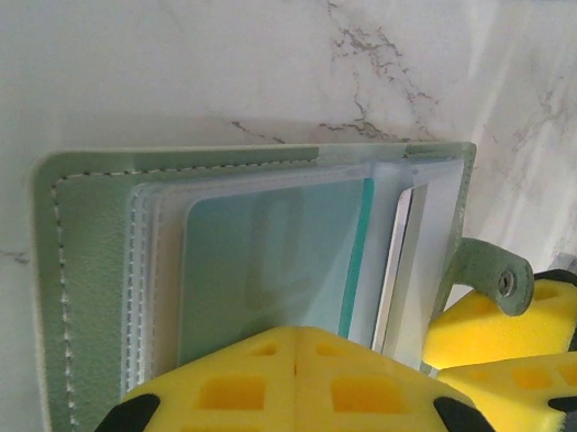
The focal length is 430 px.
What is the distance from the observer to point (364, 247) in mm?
107

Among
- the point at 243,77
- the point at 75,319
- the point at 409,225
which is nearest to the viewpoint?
the point at 75,319

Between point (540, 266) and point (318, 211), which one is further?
point (540, 266)

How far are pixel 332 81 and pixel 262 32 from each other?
2.6 centimetres

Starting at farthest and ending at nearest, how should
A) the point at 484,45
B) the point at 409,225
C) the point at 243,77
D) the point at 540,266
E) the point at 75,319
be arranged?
the point at 540,266, the point at 484,45, the point at 409,225, the point at 243,77, the point at 75,319

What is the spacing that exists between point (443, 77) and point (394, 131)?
0.036 metres

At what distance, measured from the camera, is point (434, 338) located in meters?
0.169

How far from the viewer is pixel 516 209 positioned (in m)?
0.262

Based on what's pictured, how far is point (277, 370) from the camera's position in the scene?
72 mm

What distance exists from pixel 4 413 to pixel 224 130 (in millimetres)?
60

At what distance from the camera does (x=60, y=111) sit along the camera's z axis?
6.2cm

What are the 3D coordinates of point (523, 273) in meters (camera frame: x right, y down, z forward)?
(0.088, 0.022, 0.160)

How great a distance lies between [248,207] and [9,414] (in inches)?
1.94

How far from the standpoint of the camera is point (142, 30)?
0.068 metres

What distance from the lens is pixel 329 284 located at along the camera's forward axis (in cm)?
9.9

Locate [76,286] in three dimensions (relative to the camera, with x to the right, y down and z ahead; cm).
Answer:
(-3.2, 1.1, 6.4)

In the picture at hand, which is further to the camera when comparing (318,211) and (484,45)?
(484,45)

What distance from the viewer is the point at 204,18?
0.251 ft

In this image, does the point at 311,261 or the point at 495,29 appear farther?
the point at 495,29

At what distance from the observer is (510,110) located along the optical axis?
0.213 m

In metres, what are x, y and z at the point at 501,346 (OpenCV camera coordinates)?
(0.084, 0.052, 0.168)

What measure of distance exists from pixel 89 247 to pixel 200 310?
20 millimetres
